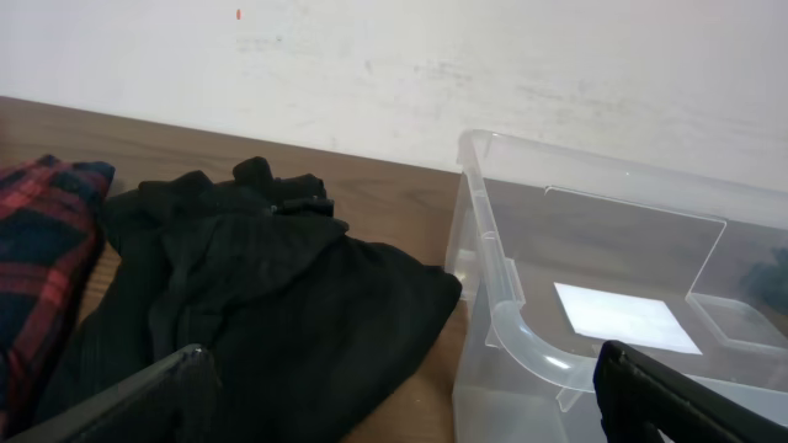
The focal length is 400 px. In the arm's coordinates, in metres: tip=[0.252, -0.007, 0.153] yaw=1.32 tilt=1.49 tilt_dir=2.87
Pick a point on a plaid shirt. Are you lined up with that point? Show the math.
Plaid shirt: pixel (53, 191)
Going straight down, the gripper lands: below the image
Gap right in the image ≈ -0.259 m
Gap up in the image ≈ 0.223 m
Image right, in the arm's axes = (cos(yaw), sin(yaw)) = (cos(1.32), sin(1.32)) = (0.248, 0.969)
Image up, in the arm's axes = (-sin(yaw), cos(yaw)) = (-0.969, 0.248)
Move = gap right * image right + gap up * image up = -0.259 * (0.248, 0.969) + 0.223 * (-0.969, 0.248) = (-0.280, -0.196) m
Target = tip + move = (0.252, -0.007) + (-0.280, -0.196) = (-0.028, -0.203) m
Length of the move = sqrt((-0.280)^2 + (-0.196)^2) = 0.342 m
Lined up (within 0.02 m)? 0.342 >= 0.02, so no
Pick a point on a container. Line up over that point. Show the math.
Container: pixel (608, 247)
Going straight down, the gripper lands: below the image
Gap right in the image ≈ 0.256 m
Gap up in the image ≈ 0.286 m
Image right, in the arm's axes = (cos(yaw), sin(yaw)) = (cos(1.32), sin(1.32)) = (0.248, 0.969)
Image up, in the arm's axes = (-sin(yaw), cos(yaw)) = (-0.969, 0.248)
Move = gap right * image right + gap up * image up = 0.256 * (0.248, 0.969) + 0.286 * (-0.969, 0.248) = (-0.214, 0.319) m
Target = tip + move = (0.252, -0.007) + (-0.214, 0.319) = (0.038, 0.312) m
Length of the move = sqrt((-0.214)^2 + 0.319^2) = 0.384 m
Lined up already (within 0.02 m)? 0.384 >= 0.02, so no
